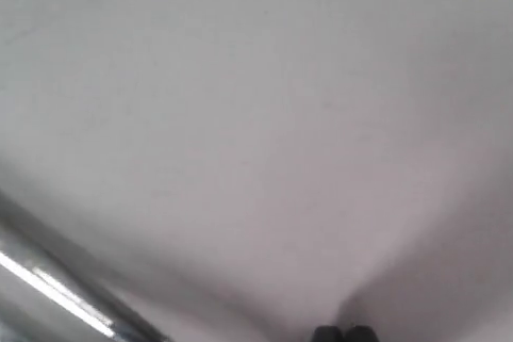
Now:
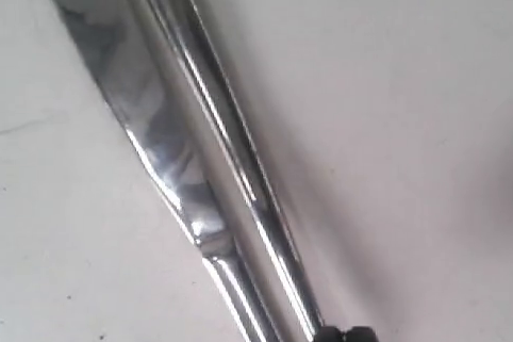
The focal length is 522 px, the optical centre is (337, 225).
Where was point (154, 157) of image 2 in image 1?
out of view
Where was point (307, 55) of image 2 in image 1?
out of view
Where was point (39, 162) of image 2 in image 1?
out of view
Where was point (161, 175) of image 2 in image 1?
out of view
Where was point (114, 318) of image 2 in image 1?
out of view
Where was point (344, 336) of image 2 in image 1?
on the gripper
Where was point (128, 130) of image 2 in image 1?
out of view
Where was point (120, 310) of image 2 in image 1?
out of view
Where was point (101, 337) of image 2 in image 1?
out of view
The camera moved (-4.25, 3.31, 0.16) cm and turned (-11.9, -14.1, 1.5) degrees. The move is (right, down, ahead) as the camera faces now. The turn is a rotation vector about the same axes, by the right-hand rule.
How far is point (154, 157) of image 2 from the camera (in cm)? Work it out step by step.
Same point in image 1: out of view, so can't triangulate
Depth ~ 13.3 cm
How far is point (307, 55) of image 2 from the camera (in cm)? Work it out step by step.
Same point in image 1: out of view, so can't triangulate
Depth ~ 12.4 cm
